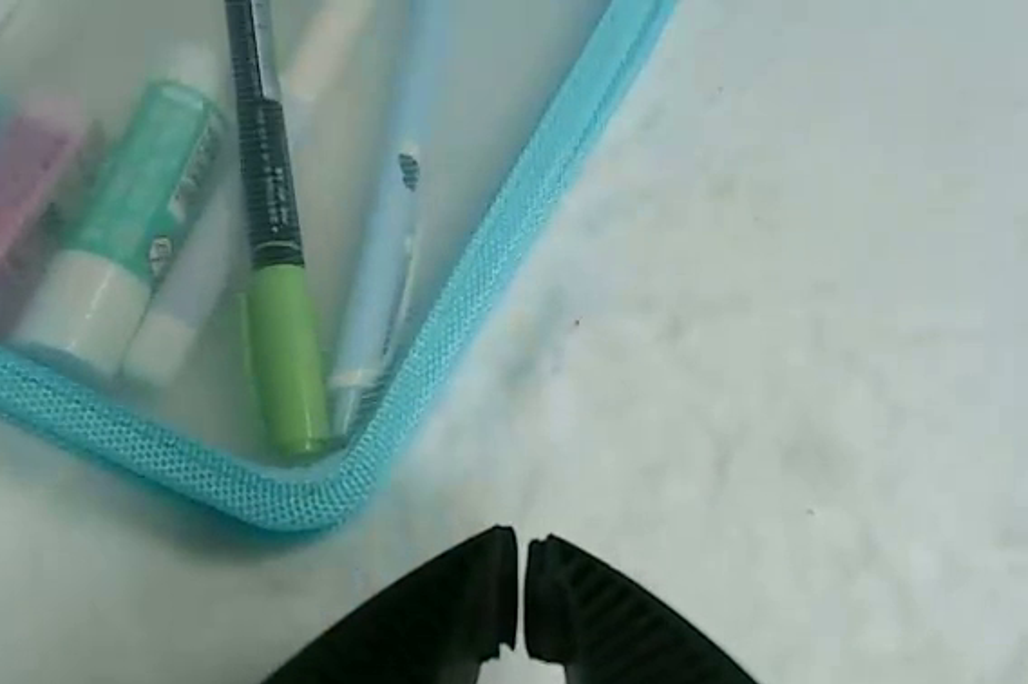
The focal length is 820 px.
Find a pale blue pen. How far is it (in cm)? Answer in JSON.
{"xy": [382, 275], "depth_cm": 19.7}
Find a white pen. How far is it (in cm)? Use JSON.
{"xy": [190, 294], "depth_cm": 19.1}
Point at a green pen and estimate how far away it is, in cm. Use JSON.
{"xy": [279, 306], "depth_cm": 18.1}
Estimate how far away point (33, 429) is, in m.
0.17
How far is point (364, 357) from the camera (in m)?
0.19
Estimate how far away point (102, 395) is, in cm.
17.8
